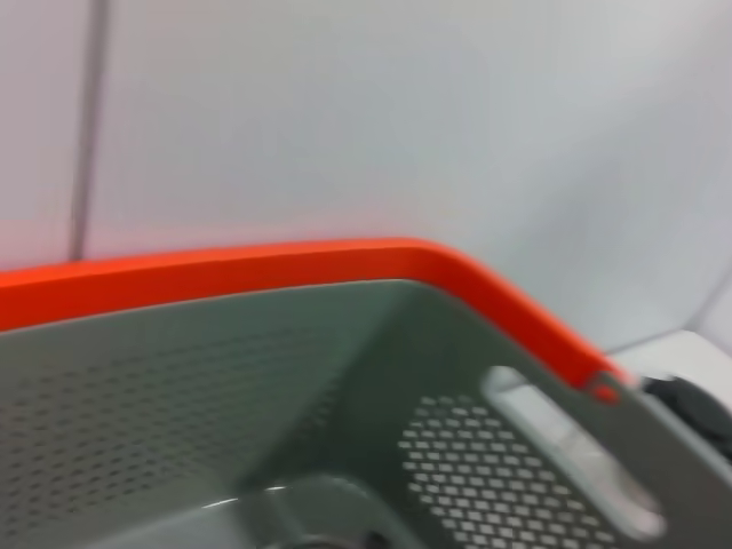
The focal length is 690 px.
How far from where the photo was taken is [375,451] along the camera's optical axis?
46.4 cm

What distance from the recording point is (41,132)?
0.852 ft

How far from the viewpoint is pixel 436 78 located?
14.24 inches

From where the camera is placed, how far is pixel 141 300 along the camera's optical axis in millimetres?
310

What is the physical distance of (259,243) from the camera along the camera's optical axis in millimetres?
352

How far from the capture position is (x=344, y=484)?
48.5 cm

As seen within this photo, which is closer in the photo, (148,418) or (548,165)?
(148,418)

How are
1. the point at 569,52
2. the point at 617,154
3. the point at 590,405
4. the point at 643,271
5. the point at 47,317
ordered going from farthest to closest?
the point at 643,271, the point at 617,154, the point at 569,52, the point at 590,405, the point at 47,317

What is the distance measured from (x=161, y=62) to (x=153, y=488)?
24.8 cm

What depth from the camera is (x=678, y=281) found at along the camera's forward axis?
754 mm

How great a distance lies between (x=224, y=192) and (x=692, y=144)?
1.422ft

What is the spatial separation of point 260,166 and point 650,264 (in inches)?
19.31

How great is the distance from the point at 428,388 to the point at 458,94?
0.174 m

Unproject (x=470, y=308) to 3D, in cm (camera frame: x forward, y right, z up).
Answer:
(39.6, 6.4, -1.6)

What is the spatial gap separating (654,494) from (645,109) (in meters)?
0.288

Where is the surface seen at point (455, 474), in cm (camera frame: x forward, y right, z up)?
(42.6, 5.9, -11.9)

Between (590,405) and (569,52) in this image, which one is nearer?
(590,405)

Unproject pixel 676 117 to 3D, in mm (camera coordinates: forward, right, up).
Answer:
(538, 243, 124)

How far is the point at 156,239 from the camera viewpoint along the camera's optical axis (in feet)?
1.035

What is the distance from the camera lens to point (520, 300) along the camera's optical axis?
37.9 centimetres

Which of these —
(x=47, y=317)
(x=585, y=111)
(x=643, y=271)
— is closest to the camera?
(x=47, y=317)

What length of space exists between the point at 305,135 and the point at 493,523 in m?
0.250

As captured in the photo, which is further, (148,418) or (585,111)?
(585,111)
